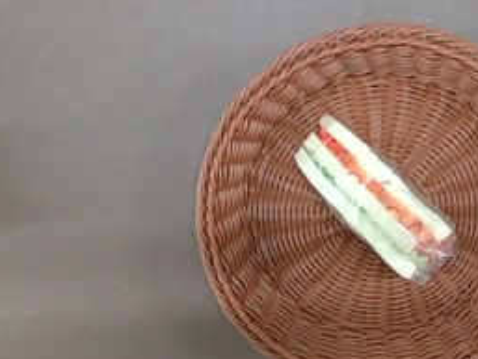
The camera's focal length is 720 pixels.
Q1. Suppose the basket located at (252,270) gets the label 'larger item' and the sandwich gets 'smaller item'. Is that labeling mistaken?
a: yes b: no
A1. b

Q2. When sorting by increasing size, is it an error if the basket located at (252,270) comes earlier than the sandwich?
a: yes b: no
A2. a

